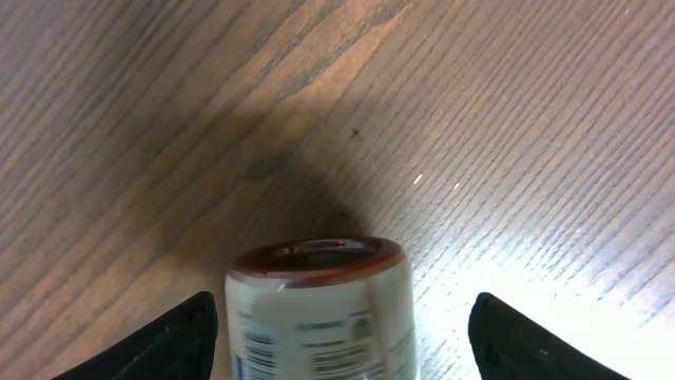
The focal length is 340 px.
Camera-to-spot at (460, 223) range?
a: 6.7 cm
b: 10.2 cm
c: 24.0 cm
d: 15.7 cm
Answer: d
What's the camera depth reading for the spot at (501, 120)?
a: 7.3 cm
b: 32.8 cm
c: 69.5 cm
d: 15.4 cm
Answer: d
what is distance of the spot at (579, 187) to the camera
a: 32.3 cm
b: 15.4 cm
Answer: b
